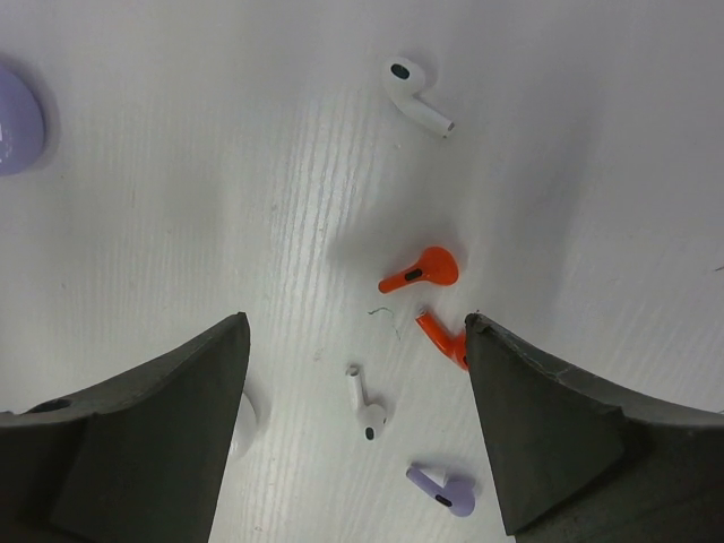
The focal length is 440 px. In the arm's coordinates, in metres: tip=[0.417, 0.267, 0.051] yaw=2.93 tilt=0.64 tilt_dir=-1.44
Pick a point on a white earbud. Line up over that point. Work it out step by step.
White earbud: at (403, 78)
Where the gripper would land: (377, 290)
Gap right in the image: about 0.011 m
Gap up in the image: about 0.079 m
Image right, in the arm's axes = (cos(yaw), sin(yaw)) = (cos(2.93), sin(2.93)) = (-0.978, 0.210)
Image up, in the arm's axes = (-sin(yaw), cos(yaw)) = (-0.210, -0.978)
Move = gap right * image right + gap up * image up = 0.011 * (-0.978, 0.210) + 0.079 * (-0.210, -0.978) = (-0.027, -0.075) m
Goal = tip + move = (0.417, 0.267) + (-0.027, -0.075) = (0.390, 0.192) m
Distance to move = sqrt((-0.027)^2 + (-0.075)^2) = 0.080 m
Lined up before moving (within 0.02 m)? 0.080 >= 0.02, so no
